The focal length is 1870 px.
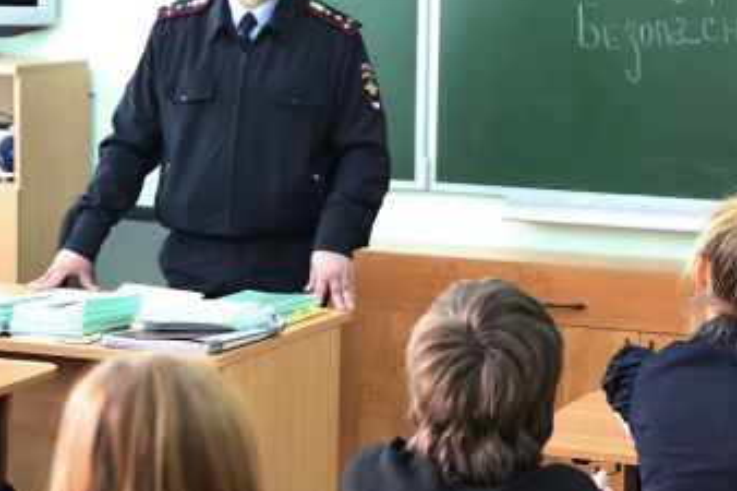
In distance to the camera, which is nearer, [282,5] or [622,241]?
[282,5]

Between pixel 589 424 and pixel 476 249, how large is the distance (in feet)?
6.92

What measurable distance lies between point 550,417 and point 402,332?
126 inches

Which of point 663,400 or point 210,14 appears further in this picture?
point 210,14

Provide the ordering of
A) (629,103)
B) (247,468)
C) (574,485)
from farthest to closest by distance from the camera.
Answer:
(629,103) > (574,485) > (247,468)

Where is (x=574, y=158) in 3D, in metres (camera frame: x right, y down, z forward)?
(0.63, -0.27, 5.73)

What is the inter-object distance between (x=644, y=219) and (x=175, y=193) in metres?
1.57

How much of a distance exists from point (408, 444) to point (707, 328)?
80 cm

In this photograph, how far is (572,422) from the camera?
12.1 ft

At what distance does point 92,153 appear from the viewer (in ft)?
21.0

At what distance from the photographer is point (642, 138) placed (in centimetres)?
564

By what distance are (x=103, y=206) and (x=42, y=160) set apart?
147 centimetres

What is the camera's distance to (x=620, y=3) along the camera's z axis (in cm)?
560

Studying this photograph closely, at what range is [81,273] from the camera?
462cm

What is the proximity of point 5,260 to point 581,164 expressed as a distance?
190 cm

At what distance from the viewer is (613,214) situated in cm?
568

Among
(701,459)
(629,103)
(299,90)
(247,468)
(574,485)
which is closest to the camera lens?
(247,468)

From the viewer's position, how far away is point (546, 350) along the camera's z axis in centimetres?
241

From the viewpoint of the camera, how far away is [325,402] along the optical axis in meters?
4.45

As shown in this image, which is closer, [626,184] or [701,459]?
[701,459]

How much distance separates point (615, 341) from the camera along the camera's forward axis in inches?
211

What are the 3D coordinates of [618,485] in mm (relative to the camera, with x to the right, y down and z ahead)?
(489, 469, 3668)

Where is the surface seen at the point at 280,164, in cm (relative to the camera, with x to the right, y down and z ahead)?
(-22, -20, 471)
